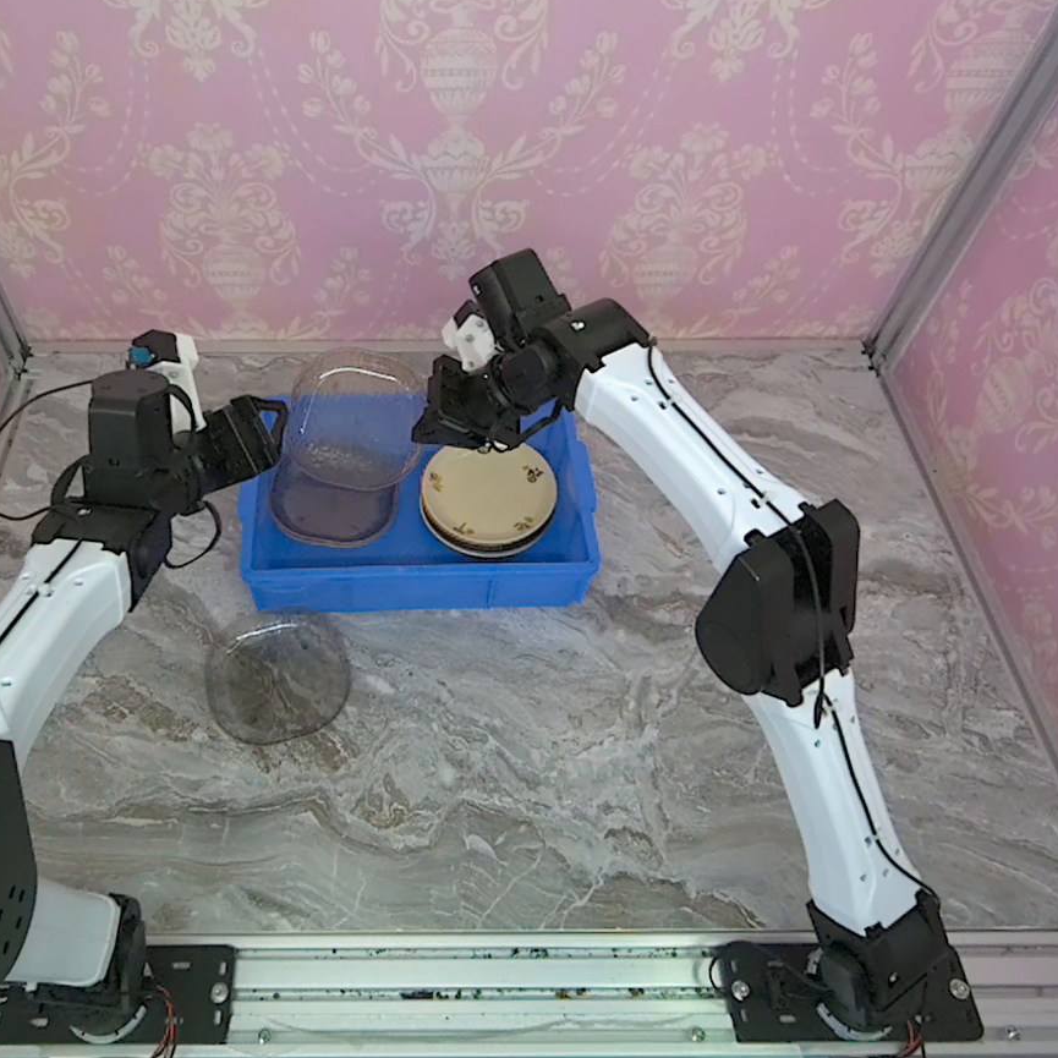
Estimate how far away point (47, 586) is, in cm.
56.3
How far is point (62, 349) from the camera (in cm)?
127.1
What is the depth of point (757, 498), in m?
0.606
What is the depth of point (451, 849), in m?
0.829
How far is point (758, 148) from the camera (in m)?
1.039
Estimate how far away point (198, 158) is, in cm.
104.8
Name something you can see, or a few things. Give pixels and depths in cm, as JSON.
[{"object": "orange round plate", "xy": [445, 540], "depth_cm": 100.2}]
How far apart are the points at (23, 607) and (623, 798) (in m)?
0.590
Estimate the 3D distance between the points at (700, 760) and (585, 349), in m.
0.451
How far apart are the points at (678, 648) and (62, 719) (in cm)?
63.5
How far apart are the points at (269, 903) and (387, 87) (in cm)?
81.6
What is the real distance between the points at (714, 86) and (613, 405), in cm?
50.0
